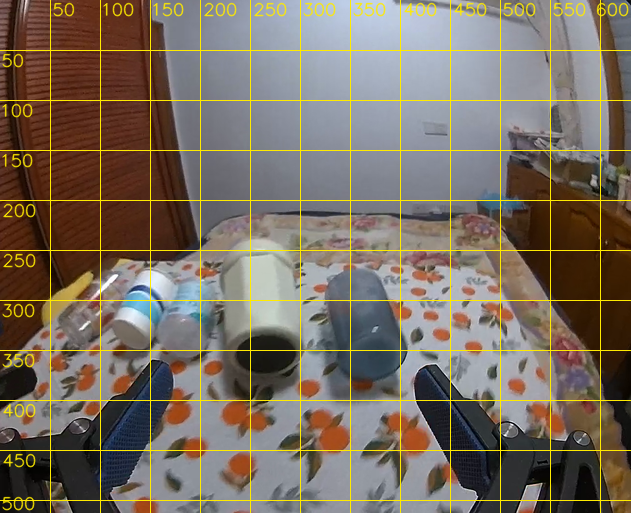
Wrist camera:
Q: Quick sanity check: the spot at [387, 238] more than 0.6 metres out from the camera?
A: yes
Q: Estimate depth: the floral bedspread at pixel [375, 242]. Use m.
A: The floral bedspread at pixel [375, 242] sits about 1.18 metres away.
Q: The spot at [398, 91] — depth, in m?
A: About 1.82 metres.
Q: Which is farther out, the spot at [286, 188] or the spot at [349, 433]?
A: The spot at [286, 188] is farther.
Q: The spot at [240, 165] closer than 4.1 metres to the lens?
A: yes
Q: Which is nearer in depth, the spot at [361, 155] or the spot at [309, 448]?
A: It looks like the spot at [309, 448] is nearer.
